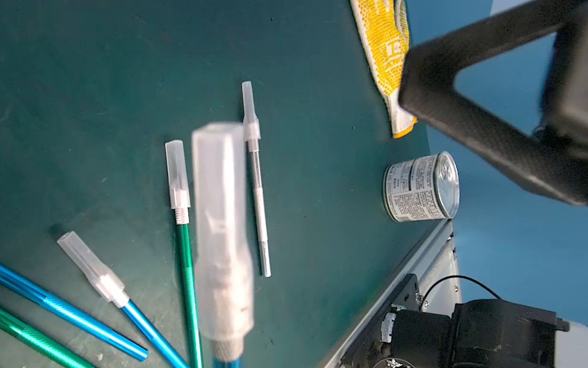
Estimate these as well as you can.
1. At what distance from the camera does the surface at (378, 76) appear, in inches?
17 in
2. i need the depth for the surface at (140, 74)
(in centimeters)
18 cm
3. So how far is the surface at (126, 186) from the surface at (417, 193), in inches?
13 in
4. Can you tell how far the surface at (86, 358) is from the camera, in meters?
0.14 m
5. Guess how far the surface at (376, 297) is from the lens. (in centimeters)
40 cm
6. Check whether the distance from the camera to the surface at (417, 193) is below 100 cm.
Yes
